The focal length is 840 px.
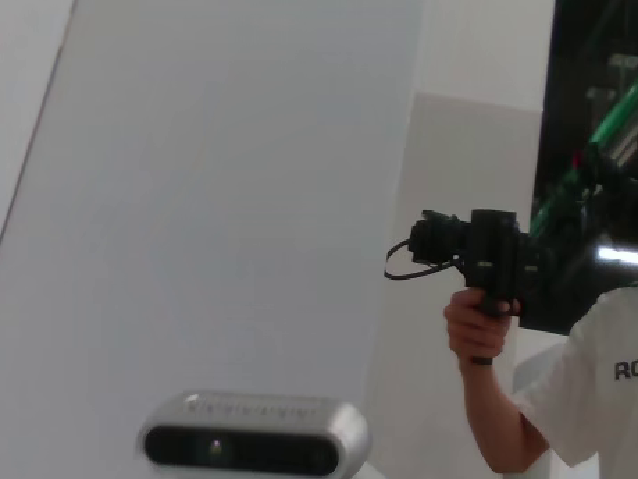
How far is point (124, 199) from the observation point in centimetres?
88.1

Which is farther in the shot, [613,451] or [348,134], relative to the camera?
[613,451]

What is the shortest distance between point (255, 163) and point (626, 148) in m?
2.956

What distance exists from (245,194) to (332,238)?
0.342 ft

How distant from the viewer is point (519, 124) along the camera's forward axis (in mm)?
1929

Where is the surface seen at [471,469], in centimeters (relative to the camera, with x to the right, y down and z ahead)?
(30.4, 45.9, 169.9)

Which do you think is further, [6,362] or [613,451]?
[613,451]

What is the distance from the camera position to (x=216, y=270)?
863 millimetres

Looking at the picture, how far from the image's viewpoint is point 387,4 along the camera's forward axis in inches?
38.80

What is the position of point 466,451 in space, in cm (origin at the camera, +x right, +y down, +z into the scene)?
(29.5, 42.6, 170.8)

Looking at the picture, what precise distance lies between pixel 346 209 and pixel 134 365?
271mm

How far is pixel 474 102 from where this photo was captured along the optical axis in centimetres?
192.4

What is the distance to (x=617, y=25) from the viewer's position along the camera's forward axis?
12.884ft

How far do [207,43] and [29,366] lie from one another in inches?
15.63

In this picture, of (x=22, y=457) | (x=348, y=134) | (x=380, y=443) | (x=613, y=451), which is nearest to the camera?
(x=22, y=457)

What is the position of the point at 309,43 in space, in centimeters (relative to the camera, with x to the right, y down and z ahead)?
(-1.1, -22.1, 96.0)

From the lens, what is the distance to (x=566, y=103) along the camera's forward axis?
410.7 cm

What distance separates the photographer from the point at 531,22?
198.4cm

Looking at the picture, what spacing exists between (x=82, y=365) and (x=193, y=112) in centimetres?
29.4

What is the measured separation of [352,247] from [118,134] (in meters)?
0.277

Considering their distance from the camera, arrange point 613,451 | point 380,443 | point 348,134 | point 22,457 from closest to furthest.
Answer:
point 22,457
point 348,134
point 613,451
point 380,443

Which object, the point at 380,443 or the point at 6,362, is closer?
the point at 6,362

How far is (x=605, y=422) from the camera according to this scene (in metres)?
1.223
